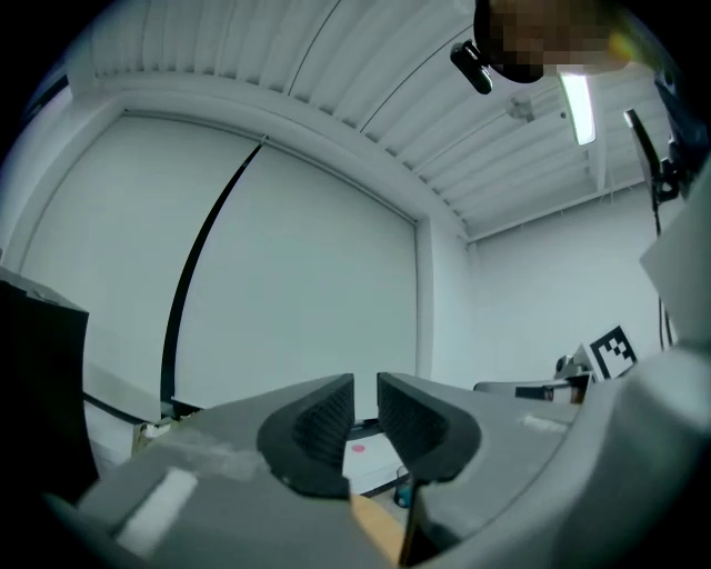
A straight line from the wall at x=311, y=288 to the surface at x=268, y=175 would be 93 cm long.
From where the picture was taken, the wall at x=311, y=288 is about 107 cm away.
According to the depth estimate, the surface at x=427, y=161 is 138 cm from the camera.
